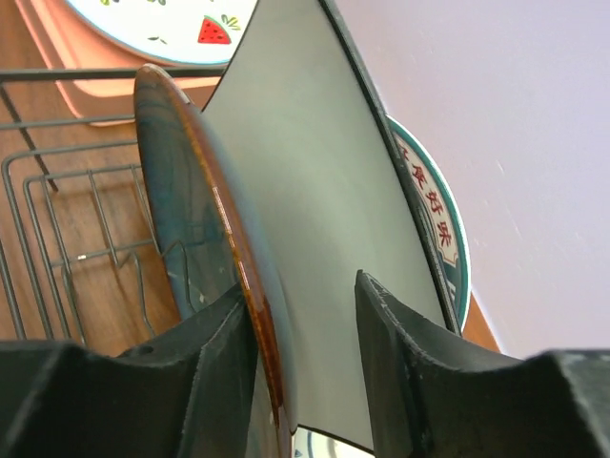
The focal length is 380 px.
Input: i need the depth for the lettered-rim plate seen at (437, 218)
(A) 3.6 inches
(B) 7.7 inches
Output: B
Input: Say whether the white square plate seen at (315, 219) is located less than 5 inches from the camera that shot this.
(A) No
(B) Yes
Output: A
Input: Which is closer to the camera if you compare the point at (42, 138) and the point at (243, 365)?
(A) the point at (243, 365)
(B) the point at (42, 138)
Output: A
Input: How far is the white square plate seen at (315, 219) away from the lettered-rim plate seen at (437, 218)?
(A) 2.6 inches
(B) 1.6 inches
Output: A
Input: Need depth of the point at (492, 76) from the camera.
(A) 14.5 inches
(B) 6.8 inches
Output: A
Input: Tell me which of the point at (102, 260) and the point at (375, 179) is more distant from the lens.
(A) the point at (102, 260)
(B) the point at (375, 179)
Output: A
Input: Which is closer: the point at (293, 284), the point at (79, 104)?
(A) the point at (293, 284)
(B) the point at (79, 104)
Output: A
